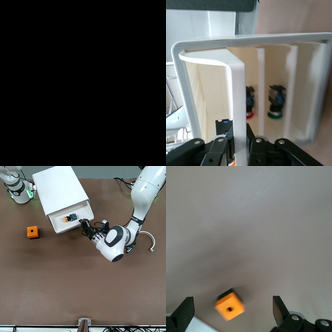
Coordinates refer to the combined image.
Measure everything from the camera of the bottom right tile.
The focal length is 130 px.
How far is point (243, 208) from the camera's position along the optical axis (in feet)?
1.473

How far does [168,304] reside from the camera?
524mm

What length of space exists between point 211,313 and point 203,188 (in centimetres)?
48.6

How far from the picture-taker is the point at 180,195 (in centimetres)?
41.7

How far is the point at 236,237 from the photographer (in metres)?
0.475

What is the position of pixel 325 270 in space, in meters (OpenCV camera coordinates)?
(0.308, 0.087, 0.548)

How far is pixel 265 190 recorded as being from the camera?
440 millimetres

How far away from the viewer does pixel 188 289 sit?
0.514m

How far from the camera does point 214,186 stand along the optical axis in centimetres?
42.1

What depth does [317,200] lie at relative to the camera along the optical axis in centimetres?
46.7

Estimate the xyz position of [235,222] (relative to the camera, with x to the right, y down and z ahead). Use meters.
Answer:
(-0.046, -0.091, 0.460)

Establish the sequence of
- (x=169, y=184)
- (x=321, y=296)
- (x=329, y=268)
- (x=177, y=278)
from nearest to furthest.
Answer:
1. (x=169, y=184)
2. (x=177, y=278)
3. (x=329, y=268)
4. (x=321, y=296)

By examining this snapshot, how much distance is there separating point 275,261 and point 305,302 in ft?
0.781

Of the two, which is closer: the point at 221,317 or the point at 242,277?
the point at 242,277

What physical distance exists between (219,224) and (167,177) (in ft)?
0.700

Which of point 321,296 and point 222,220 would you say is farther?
point 321,296

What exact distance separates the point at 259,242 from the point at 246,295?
22.9cm
